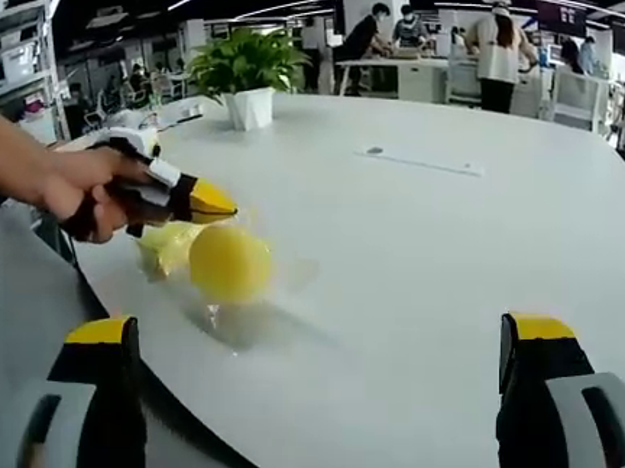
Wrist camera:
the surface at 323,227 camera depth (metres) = 0.43
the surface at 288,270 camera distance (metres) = 0.37
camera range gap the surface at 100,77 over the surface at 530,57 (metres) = 2.58
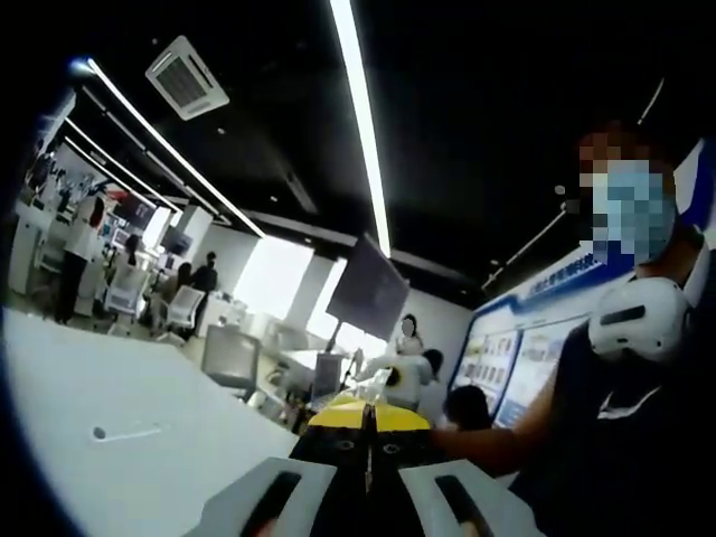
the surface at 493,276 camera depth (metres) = 3.35
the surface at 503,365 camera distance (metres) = 2.23
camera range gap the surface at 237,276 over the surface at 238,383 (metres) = 3.85
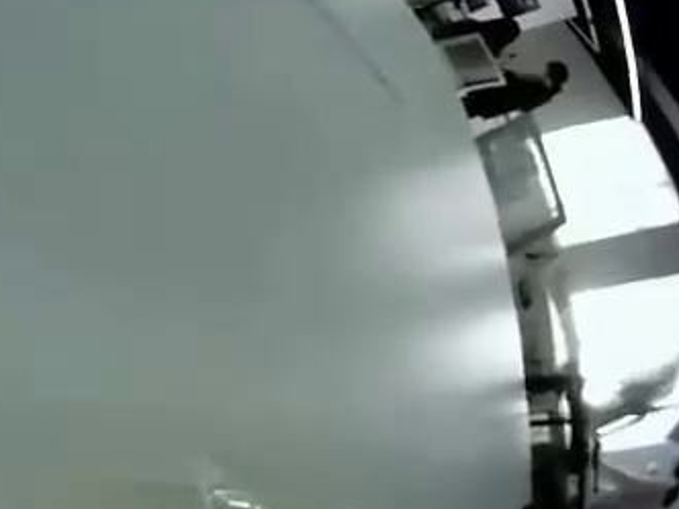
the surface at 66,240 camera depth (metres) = 0.10
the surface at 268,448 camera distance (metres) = 0.14
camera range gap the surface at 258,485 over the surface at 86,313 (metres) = 0.03
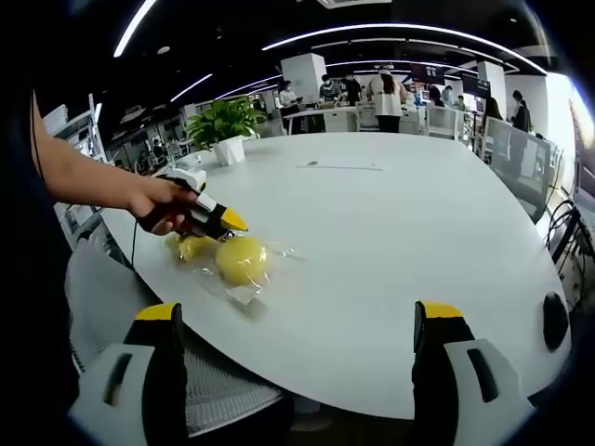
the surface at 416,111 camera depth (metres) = 2.23
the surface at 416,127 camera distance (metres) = 2.26
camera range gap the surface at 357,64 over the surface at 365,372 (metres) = 4.86
